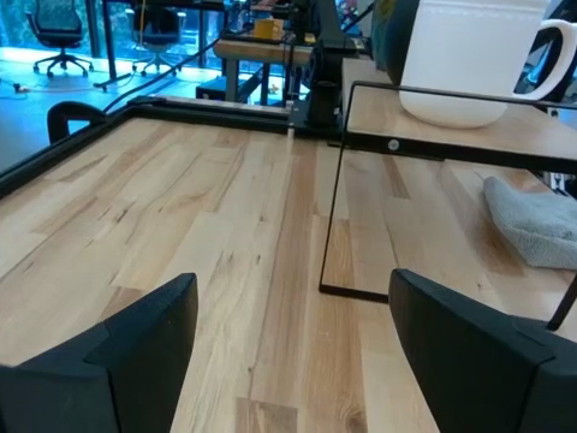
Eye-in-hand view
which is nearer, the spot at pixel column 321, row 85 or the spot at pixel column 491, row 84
The spot at pixel column 491, row 84
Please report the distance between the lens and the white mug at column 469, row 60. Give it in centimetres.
29.8 cm
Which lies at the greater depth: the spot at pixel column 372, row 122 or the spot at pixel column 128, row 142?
The spot at pixel column 128, row 142
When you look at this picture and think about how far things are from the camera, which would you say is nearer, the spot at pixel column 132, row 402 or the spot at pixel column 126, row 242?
The spot at pixel column 132, row 402
